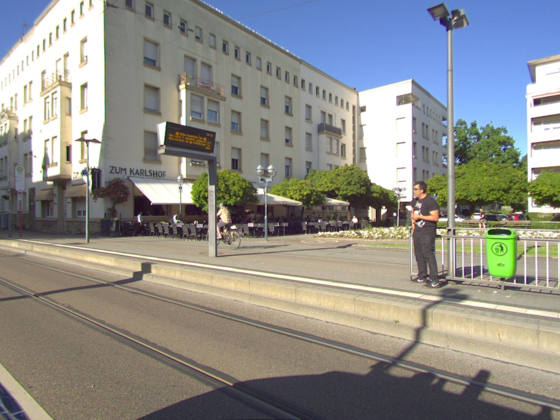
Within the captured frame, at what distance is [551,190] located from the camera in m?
26.7

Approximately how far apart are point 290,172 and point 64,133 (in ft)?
70.8

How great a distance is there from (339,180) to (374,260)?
82.8 ft

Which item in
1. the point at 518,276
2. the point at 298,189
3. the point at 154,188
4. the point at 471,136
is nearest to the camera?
the point at 518,276

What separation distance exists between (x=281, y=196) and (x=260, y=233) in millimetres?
7139

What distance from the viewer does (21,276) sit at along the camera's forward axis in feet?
27.9

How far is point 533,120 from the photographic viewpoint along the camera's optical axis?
41201 millimetres

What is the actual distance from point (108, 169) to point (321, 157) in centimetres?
2586

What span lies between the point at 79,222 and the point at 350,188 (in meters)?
23.0

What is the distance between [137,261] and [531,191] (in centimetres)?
3102

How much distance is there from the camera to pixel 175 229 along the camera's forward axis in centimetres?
1958

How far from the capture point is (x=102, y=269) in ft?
30.0

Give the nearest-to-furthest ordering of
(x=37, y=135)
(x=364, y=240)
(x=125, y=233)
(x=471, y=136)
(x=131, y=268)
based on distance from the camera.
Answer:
1. (x=131, y=268)
2. (x=364, y=240)
3. (x=125, y=233)
4. (x=37, y=135)
5. (x=471, y=136)

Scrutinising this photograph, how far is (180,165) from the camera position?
2673cm

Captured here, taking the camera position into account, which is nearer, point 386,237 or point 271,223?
point 386,237

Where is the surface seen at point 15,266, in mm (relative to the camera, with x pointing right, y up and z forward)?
(-7944, -1668, 10202)

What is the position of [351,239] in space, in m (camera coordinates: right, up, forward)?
(3.73, -1.51, 18.48)

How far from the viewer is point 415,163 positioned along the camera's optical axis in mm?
47036

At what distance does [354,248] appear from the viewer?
15.0m

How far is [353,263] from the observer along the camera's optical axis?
8.90m

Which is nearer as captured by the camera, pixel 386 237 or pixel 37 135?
pixel 386 237

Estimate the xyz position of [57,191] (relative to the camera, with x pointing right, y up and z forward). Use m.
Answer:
(-18.02, 1.45, 27.57)

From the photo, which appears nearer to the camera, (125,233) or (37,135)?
(125,233)
